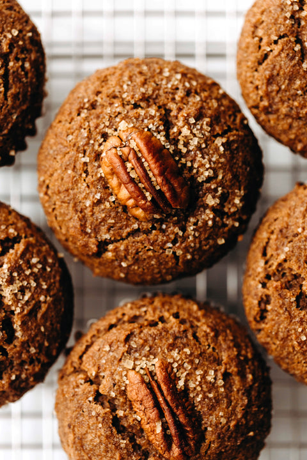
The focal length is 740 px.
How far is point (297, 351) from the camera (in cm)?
23.5
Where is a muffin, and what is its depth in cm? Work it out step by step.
Pixel: (149, 171)
Edge pixels: (122, 280), (176, 62)
Apparent size = sqrt((176 - 122)^2 + (280 - 62)^2) = 225 px
True size: about 7.2 cm
Depth = focal length * true size / apparent size = 740 * 7.2 / 225 = 23.7 cm
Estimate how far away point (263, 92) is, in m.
0.236
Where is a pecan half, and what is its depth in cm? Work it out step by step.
Pixel: (142, 174)
Edge pixels: (112, 136), (171, 208)
Apparent size = sqrt((171 - 112)^2 + (208 - 136)^2) = 93 px
True size: about 2.9 cm
Depth = focal length * true size / apparent size = 740 * 2.9 / 93 = 23.1 cm
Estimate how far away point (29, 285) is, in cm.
23.9
